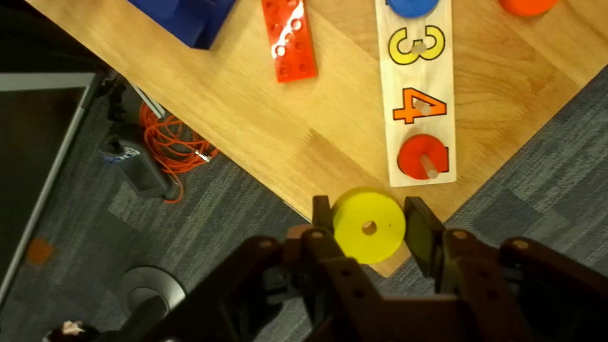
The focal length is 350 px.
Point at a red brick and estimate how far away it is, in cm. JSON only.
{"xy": [290, 42], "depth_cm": 26.8}
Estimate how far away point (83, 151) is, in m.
1.361
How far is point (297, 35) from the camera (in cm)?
26.7
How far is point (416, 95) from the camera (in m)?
0.276
